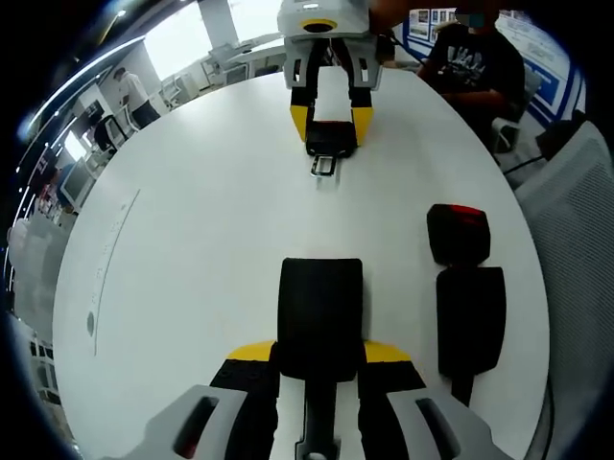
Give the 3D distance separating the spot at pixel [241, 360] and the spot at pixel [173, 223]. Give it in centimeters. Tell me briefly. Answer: From the spot at pixel [241, 360] to the spot at pixel [173, 223] it is 19.4 cm.
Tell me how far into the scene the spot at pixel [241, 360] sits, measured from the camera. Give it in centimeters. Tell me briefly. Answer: The range from the camera to the spot at pixel [241, 360] is 7.9 cm.
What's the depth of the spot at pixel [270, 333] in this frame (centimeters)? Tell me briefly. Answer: Relative to the camera, the spot at pixel [270, 333] sits at a depth of 13.5 cm.
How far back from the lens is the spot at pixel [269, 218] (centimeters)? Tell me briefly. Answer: The distance from the camera to the spot at pixel [269, 218] is 17.9 cm.
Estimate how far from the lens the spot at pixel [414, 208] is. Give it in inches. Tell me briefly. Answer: Measured from the camera, the spot at pixel [414, 208] is 6.5 in away.
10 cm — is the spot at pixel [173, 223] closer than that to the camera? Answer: No.
